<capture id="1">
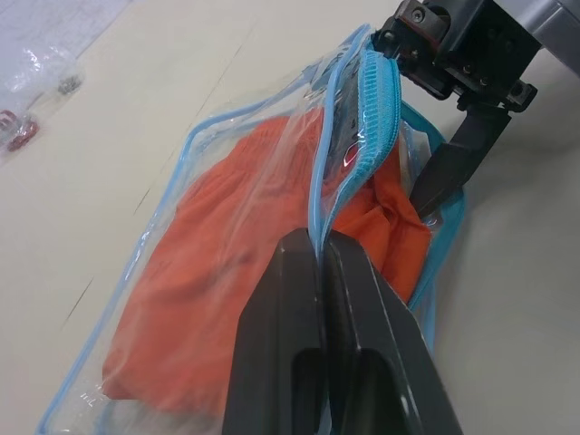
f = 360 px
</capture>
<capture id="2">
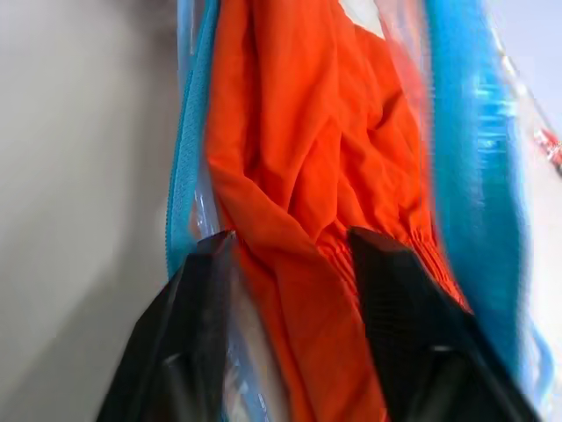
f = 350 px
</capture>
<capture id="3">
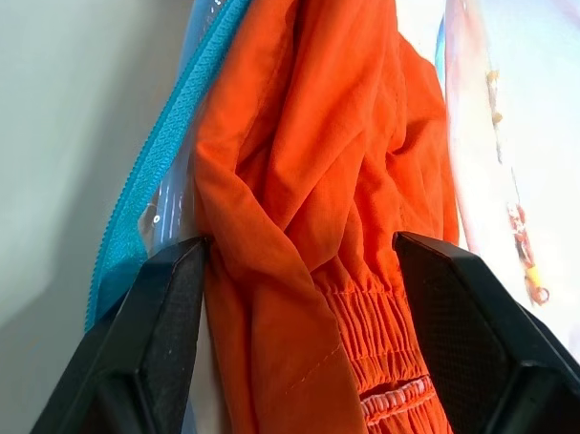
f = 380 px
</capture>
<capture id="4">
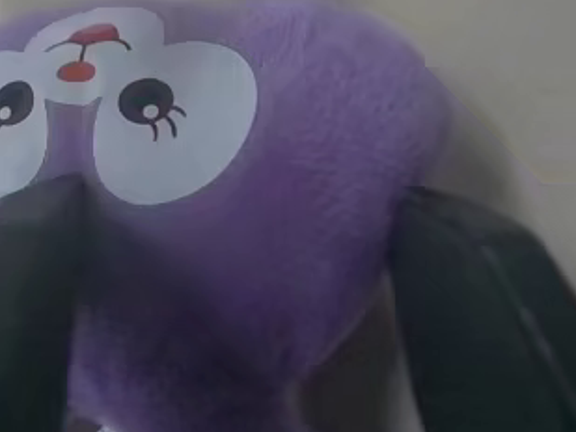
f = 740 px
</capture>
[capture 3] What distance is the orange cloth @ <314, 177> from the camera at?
about 10.8 cm
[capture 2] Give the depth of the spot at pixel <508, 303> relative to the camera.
about 6.6 cm
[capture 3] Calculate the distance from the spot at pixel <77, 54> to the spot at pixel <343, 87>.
about 8.0 cm
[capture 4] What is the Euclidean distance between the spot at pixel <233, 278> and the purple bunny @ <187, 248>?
about 0.7 cm
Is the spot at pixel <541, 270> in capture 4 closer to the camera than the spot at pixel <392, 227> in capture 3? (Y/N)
Y
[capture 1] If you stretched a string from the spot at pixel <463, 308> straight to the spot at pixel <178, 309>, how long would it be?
about 14.1 cm
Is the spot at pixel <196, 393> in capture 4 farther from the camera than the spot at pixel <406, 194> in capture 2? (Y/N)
N
